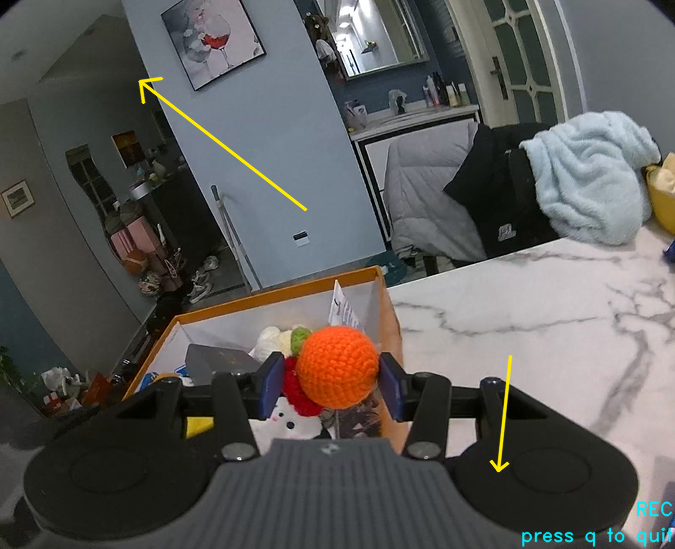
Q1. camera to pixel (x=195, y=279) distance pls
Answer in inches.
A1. 107.2

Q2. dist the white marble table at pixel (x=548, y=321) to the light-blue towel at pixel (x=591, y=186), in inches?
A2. 10.8

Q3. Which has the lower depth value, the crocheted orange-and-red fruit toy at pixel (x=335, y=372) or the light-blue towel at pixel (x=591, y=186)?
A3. crocheted orange-and-red fruit toy

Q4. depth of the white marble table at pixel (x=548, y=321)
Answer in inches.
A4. 12.7

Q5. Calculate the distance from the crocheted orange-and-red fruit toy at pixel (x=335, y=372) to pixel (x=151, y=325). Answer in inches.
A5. 97.5

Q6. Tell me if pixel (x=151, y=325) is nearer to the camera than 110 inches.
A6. Yes

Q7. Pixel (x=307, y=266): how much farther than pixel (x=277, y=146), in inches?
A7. 16.5

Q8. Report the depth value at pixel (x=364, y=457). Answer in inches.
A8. 2.2

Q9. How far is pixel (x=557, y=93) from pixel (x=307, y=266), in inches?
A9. 66.0

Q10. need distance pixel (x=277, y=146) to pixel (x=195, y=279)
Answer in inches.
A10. 64.4

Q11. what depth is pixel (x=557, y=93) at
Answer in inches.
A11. 28.9

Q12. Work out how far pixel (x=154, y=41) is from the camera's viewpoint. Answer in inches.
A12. 46.8

